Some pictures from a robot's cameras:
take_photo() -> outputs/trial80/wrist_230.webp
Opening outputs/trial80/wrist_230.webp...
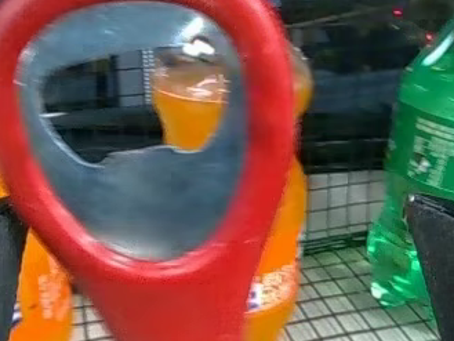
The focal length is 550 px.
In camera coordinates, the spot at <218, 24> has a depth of 0.08 m.
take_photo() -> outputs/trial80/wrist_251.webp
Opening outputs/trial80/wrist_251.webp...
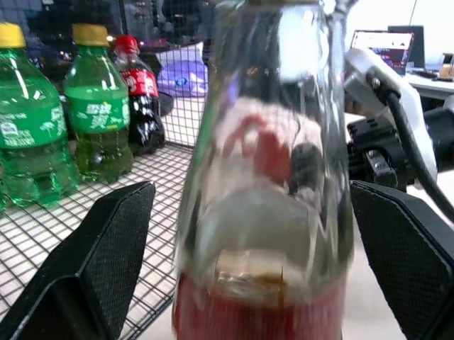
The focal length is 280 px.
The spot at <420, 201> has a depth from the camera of 0.07 m.
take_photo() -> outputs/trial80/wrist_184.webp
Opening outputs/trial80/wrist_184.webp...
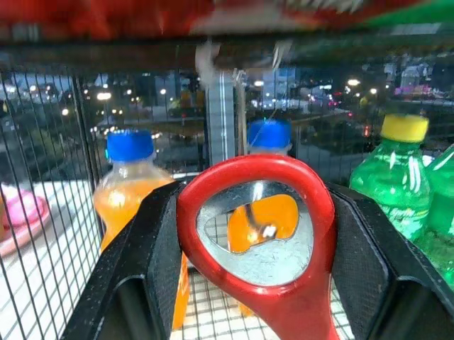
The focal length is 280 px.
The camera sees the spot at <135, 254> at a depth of 0.06 m.
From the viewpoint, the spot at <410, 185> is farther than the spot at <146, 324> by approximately 0.14 m.
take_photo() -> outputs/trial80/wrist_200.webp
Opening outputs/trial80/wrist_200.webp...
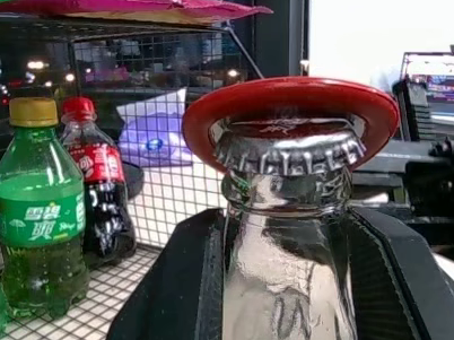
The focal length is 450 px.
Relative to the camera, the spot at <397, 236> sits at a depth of 0.08 m.
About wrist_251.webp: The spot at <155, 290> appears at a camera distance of 0.19 m.
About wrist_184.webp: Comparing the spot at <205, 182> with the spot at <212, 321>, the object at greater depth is the spot at <212, 321>.
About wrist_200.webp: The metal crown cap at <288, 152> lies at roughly 0.08 m from the camera.
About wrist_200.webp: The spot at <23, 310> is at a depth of 0.33 m.
